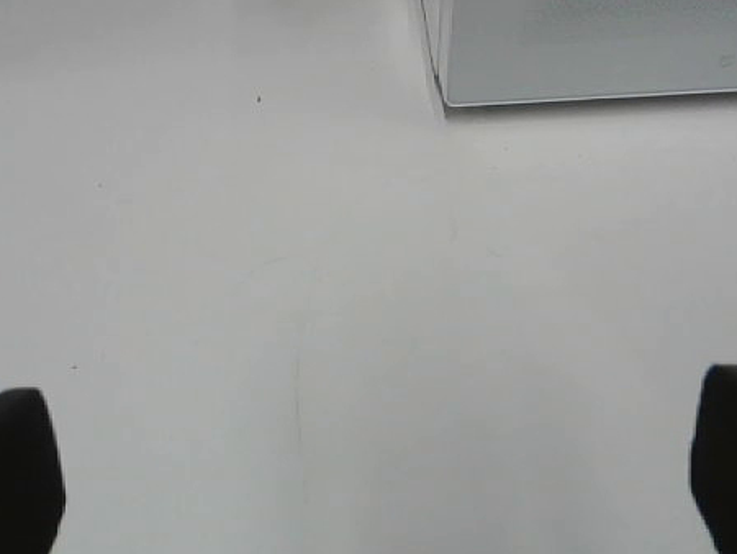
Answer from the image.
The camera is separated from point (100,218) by 0.489 metres.
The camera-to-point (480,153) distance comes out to 0.517 metres.
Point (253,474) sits 0.381 metres from the camera.
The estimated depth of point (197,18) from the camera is 0.618 metres.
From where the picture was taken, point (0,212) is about 0.494 metres away.
